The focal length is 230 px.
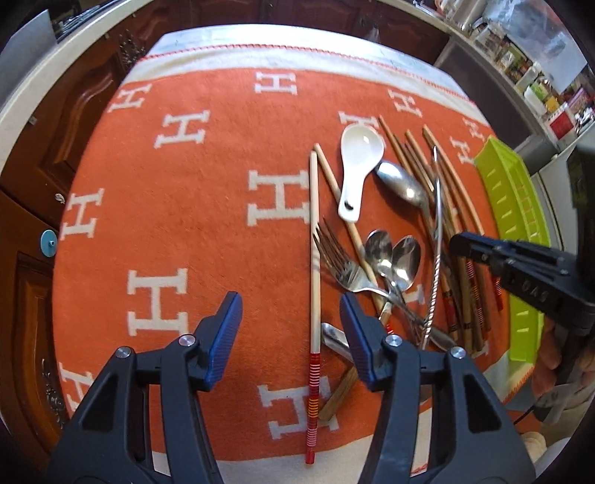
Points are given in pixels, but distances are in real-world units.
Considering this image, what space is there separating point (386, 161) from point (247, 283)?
15.5cm

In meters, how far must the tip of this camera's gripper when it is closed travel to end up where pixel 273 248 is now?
0.03

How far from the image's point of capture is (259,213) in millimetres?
157

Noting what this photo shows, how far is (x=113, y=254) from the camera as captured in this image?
129 millimetres

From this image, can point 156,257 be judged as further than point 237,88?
No

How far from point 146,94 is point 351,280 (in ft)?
0.93

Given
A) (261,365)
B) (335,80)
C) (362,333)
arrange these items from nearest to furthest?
(362,333), (261,365), (335,80)

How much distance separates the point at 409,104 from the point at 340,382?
0.33 metres

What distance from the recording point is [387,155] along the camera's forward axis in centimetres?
19.9

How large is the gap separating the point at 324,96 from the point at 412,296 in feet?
0.70

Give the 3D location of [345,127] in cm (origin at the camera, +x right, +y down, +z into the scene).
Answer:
(5.3, -10.3, 20.2)

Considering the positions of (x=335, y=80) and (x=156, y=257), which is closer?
(x=156, y=257)

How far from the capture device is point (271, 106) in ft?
0.65

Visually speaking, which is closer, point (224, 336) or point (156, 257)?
point (224, 336)

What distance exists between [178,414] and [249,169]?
0.527ft

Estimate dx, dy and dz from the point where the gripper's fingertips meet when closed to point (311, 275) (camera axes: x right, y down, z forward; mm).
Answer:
(13, -8, 15)

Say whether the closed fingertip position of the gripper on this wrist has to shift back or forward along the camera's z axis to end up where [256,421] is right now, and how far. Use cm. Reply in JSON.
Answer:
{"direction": "back", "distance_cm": 2.2}

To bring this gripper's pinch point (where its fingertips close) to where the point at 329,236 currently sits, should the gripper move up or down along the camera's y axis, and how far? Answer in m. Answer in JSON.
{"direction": "up", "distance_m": 0.032}

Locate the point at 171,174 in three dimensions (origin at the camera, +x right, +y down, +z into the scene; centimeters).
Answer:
(-9.4, -4.6, 15.7)

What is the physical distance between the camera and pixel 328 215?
166 millimetres

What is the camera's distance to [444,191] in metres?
0.20

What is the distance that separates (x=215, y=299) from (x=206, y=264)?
0.077 ft

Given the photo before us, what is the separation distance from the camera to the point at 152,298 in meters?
0.12

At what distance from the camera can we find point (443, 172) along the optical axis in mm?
206

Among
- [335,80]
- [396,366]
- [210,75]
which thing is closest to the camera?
[396,366]

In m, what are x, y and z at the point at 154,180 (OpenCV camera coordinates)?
(-0.107, -0.042, 0.153)

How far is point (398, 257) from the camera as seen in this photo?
154 millimetres
